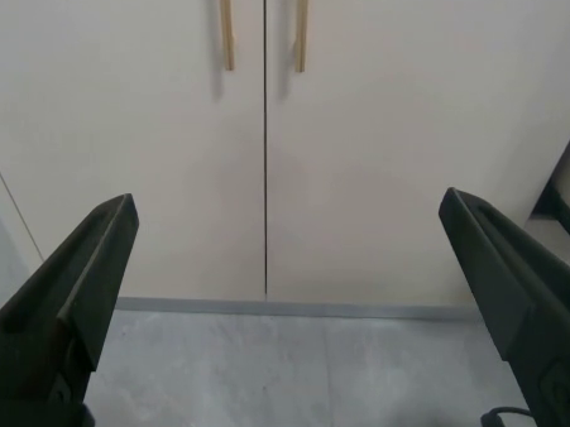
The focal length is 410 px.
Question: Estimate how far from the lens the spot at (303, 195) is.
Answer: 605 mm

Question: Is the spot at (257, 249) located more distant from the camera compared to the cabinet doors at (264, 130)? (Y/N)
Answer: Y

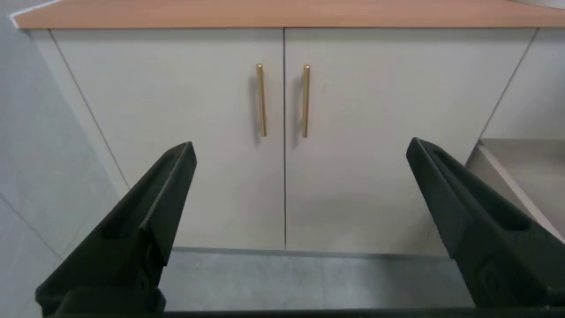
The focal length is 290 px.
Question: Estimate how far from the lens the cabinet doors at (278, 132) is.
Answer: 585 mm

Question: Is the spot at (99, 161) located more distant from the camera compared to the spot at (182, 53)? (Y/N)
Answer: Y

